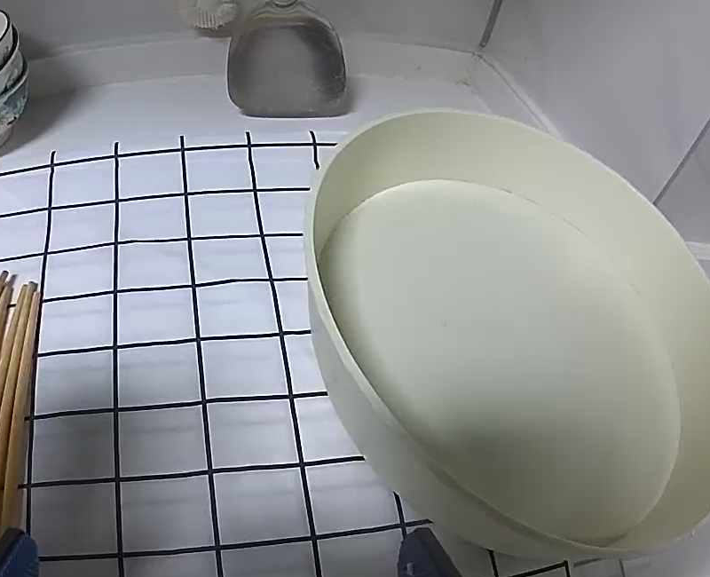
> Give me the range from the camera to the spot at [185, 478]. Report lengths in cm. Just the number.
24.9
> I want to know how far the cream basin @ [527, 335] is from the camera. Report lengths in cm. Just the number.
32.8
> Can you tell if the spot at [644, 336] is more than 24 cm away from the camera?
Yep.
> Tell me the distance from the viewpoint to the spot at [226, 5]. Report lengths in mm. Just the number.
424
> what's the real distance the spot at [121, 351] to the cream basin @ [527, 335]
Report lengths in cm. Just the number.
24.3
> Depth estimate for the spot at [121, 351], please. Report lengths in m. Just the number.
0.284
